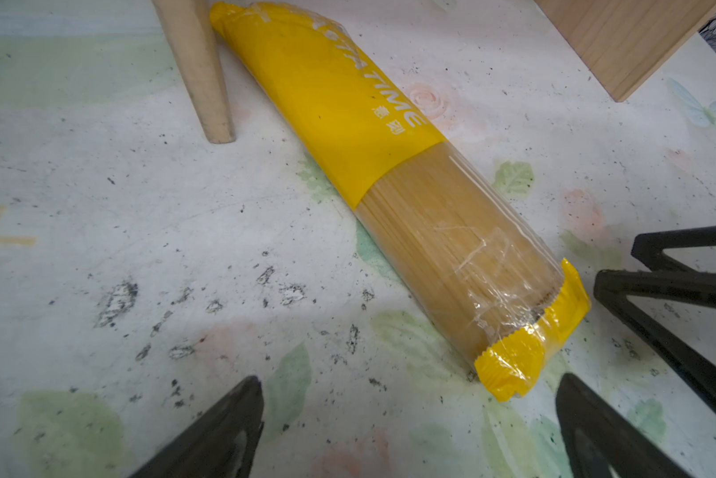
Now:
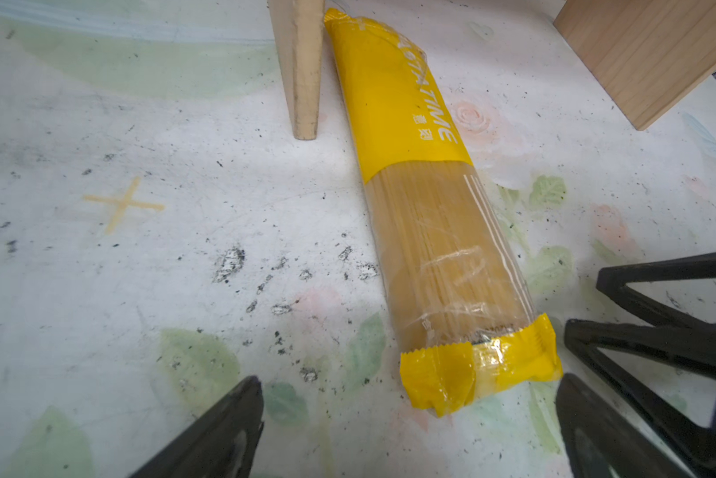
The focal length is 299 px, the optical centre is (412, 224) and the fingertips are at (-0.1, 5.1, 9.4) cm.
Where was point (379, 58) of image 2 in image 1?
[303, 47]
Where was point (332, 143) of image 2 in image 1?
[256, 144]
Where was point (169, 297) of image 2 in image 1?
[35, 352]
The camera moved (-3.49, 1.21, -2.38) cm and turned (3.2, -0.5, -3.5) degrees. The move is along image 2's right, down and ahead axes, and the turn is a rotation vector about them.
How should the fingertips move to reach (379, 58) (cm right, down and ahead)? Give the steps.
Match in image 1: (303, 47)
Lens distortion: small
Corrected for the turn = (303, 47) rotated by (-3.2, 0.5, 3.5) degrees = (319, 63)
Disparity in x = 319 - 379 = -60 px
Pixels from centre = 319 - 412 = -93 px
Depth = (focal length · move right - pixels from centre · move ahead) / disparity = (299 · (-3.49) - (-93) · (-2.38)) / (-60) = (-1043.51 - 221.34) / (-60) = -1264.85 / (-60) = 21.1 cm
Right of the camera ≈ -2.2 cm
Down from the camera ≈ -11.0 cm
From the fingertips = (right, down, depth) - fingertips = (-2.2, -11.0, 21.1) - (-0.1, 5.1, 9.4) = (-2.1, -16.1, 11.7) cm
Between the fingers? no
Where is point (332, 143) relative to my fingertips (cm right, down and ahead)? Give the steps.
Match in image 1: (256, 144)
Lens distortion: small
Corrected for the turn = (256, 144) rotated by (-3.2, 0.5, 3.5) degrees = (266, 153)
Disparity in x = 266 - 332 = -66 px
Pixels from centre = 266 - 412 = -146 px
Depth = (focal length · move right - pixels from centre · move ahead) / disparity = (299 · (-3.49) - (-146) · (-2.38)) / (-66) = (-1043.51 - 347.48) / (-66) = -1390.99 / (-66) = 21.1 cm
Right of the camera ≈ -5.6 cm
Down from the camera ≈ -5.3 cm
From the fingertips = (right, down, depth) - fingertips = (-5.6, -5.3, 21.1) - (-0.1, 5.1, 9.4) = (-5.5, -10.4, 11.7) cm
Between the fingers? no
